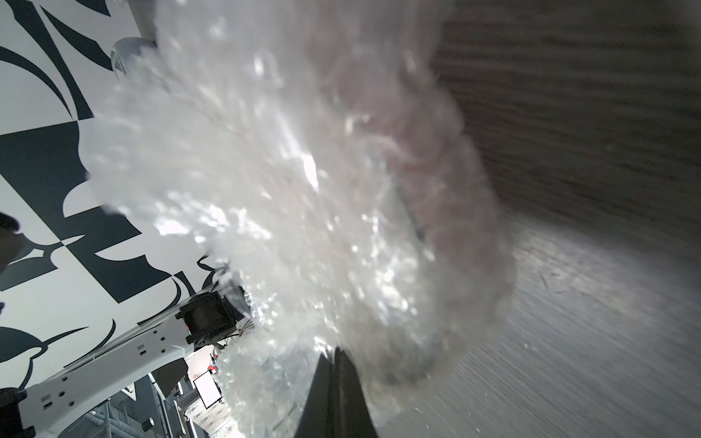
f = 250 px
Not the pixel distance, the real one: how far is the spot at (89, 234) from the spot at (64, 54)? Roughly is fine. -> 333 millimeters.
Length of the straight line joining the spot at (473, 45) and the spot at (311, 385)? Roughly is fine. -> 107 millimeters.
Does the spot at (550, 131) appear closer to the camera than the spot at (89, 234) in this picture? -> Yes.
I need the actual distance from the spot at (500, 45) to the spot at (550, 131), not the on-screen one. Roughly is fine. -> 26 millimeters.
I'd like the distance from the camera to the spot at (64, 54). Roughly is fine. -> 416 millimeters.
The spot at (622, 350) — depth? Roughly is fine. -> 76 millimeters.
